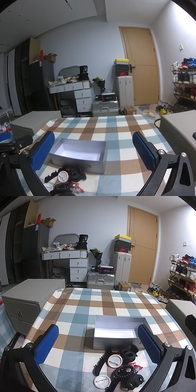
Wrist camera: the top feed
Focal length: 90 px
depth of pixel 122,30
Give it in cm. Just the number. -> 191
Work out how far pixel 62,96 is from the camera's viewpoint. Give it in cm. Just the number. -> 233
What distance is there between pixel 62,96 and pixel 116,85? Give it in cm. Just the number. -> 141
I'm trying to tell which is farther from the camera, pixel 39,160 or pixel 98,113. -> pixel 98,113
